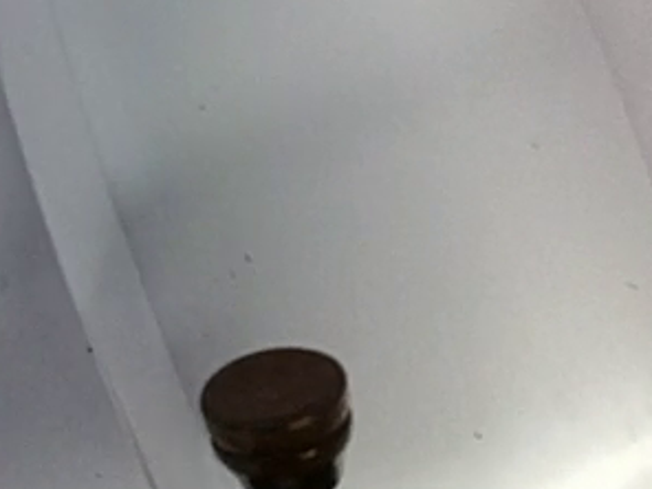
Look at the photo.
The estimated depth of the point at x=241, y=388 from the camera is 3.3 in.
The range from the camera to the point at x=413, y=102 is 5.3 in.
The estimated depth of the point at x=168, y=219 from the camera is 5.4 in.
The point at x=241, y=388 and the point at x=238, y=117 sit about 2.6 in from each other.
The z-distance from the camera to the point at x=100, y=265 is 5.2 in.
Looking through the camera, the point at x=353, y=142 is about 5.3 in away.
The distance between the lens and the point at x=238, y=117 is 5.3 in.
The distance between the lens and the point at x=80, y=428 is 5.6 in.
